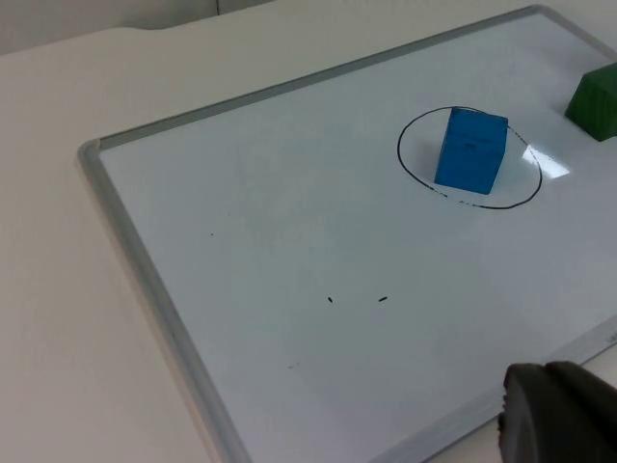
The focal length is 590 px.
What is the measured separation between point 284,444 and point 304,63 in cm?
43.1

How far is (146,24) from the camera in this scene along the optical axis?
28.96 inches

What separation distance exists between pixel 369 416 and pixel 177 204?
0.24 m

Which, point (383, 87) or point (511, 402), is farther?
point (383, 87)

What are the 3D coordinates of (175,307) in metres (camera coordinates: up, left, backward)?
(-0.049, 0.103, -0.445)

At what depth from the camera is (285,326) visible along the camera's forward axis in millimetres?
436

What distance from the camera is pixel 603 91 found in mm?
558

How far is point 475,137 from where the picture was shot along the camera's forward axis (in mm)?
500

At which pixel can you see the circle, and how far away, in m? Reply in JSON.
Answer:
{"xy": [415, 174], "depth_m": 0.546}

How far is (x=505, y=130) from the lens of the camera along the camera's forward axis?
1.660ft

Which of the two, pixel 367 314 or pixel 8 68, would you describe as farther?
pixel 8 68

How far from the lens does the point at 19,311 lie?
439 mm

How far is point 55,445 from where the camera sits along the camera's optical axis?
14.80 inches

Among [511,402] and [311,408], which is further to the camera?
[311,408]

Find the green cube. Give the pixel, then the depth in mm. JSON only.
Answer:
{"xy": [596, 101], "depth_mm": 567}

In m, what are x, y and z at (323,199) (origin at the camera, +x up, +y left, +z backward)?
(0.038, -0.009, -0.522)

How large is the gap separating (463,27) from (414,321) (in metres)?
0.43

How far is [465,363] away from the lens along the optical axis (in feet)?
1.38

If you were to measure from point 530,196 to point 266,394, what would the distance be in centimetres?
29.9

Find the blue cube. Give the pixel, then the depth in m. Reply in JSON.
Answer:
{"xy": [469, 150], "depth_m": 0.494}
